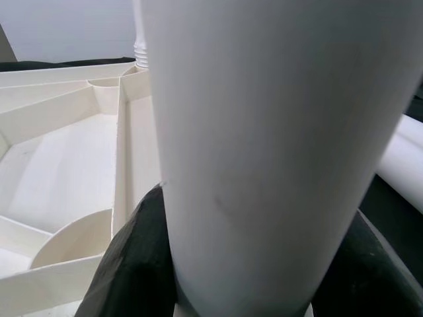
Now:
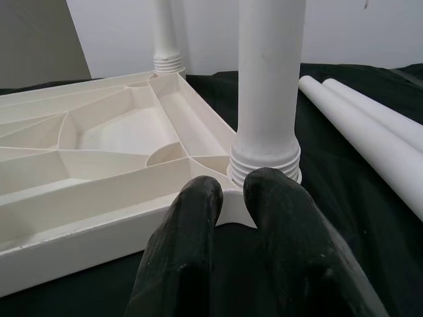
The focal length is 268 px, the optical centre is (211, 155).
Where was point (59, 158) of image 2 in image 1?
out of view
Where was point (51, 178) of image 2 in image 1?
out of view
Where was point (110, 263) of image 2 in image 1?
hidden
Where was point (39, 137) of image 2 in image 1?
out of view
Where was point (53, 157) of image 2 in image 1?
out of view
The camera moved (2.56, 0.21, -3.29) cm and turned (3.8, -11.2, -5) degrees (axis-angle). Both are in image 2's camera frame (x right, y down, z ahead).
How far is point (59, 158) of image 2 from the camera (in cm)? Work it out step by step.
Match in image 1: out of view, so can't triangulate
Depth ≈ 23.2 cm
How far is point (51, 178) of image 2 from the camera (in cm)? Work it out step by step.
Match in image 1: out of view, so can't triangulate
Depth ≈ 23.8 cm
